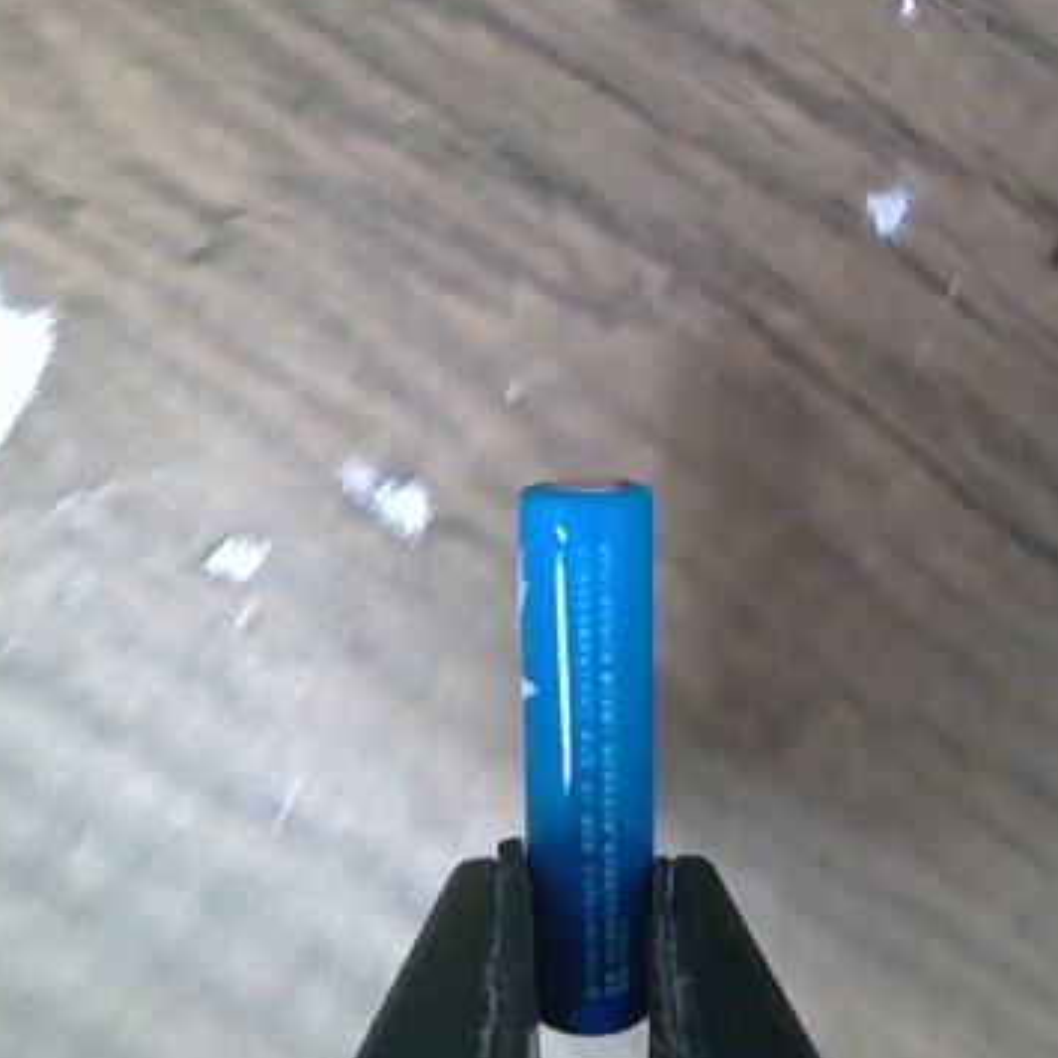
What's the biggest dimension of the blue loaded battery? around 0.043 m
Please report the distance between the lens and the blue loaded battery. around 0.085 m
